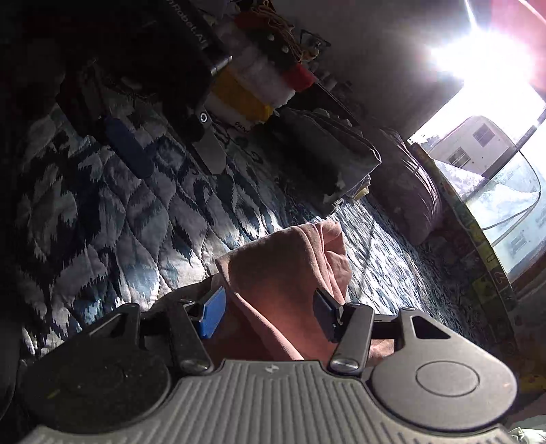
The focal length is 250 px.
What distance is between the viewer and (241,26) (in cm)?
33.8

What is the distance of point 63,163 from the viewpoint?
0.178 metres

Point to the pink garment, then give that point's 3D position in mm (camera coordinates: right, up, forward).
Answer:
[286, 259], at (13, -22, 195)

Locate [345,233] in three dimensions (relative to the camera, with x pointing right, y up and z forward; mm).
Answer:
(174, -7, 561)

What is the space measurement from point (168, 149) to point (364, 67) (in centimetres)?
208.9

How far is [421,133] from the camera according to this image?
1.482 metres

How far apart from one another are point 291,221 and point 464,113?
1789mm

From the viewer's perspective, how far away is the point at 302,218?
44.9 centimetres

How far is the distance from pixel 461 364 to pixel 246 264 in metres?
0.160

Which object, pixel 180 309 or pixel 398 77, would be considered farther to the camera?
pixel 398 77

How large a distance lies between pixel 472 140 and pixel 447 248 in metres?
0.789

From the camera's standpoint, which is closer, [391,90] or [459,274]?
[459,274]

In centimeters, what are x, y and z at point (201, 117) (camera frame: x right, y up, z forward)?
(-3.4, 5.6, 11.4)

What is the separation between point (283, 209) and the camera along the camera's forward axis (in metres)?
0.423

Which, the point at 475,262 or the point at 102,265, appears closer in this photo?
the point at 102,265

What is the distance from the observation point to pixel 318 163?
518 millimetres

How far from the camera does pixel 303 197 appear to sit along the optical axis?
0.514m

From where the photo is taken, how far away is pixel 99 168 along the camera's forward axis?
21.1 centimetres
